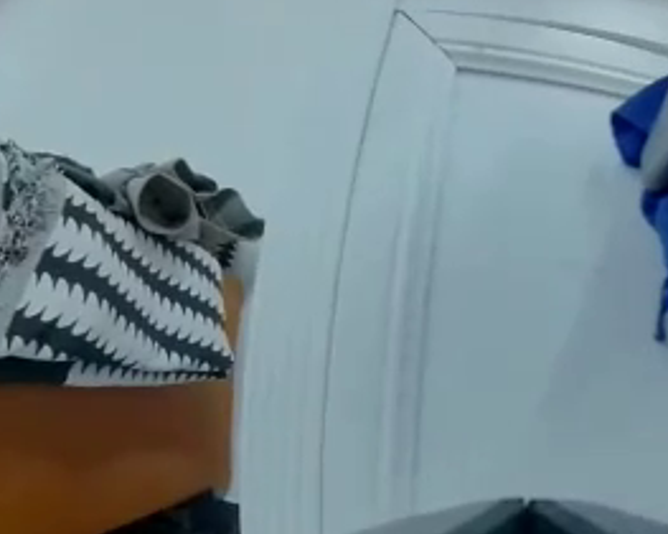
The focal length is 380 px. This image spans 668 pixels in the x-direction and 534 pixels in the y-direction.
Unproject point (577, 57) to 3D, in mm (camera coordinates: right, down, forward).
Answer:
(149, -151, 210)

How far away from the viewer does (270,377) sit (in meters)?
0.225

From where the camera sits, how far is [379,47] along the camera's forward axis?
0.257m

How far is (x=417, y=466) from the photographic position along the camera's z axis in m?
0.188

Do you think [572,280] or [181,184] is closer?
[572,280]

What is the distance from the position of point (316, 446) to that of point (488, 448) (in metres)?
0.095

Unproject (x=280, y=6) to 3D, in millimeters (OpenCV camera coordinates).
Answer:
(-196, -705, 1036)

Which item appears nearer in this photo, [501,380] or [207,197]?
[501,380]

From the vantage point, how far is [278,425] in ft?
0.712

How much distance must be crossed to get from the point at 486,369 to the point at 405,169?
4.98 inches

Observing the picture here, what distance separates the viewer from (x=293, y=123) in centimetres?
26.1

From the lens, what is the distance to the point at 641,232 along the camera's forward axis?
0.564 ft

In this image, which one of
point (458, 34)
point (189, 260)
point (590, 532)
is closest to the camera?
point (590, 532)

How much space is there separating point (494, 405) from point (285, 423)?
11.6 centimetres

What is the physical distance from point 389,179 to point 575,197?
11.1cm

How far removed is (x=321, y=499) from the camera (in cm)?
20.0

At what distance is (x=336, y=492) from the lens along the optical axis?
0.198 m

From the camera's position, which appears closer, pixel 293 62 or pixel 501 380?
pixel 501 380

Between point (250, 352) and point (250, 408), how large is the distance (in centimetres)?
3.1

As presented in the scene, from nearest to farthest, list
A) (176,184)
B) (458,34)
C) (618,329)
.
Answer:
1. (618,329)
2. (458,34)
3. (176,184)

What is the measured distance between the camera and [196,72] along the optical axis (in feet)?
3.482

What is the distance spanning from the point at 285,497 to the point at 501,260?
0.182 metres

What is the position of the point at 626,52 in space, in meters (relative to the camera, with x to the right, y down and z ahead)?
(0.185, -0.163, 0.199)
